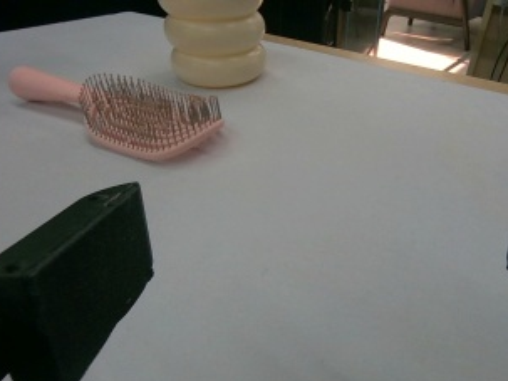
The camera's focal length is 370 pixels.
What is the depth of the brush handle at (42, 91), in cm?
34.3
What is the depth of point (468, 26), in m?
3.09
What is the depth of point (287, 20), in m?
1.49
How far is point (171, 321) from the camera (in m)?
0.16
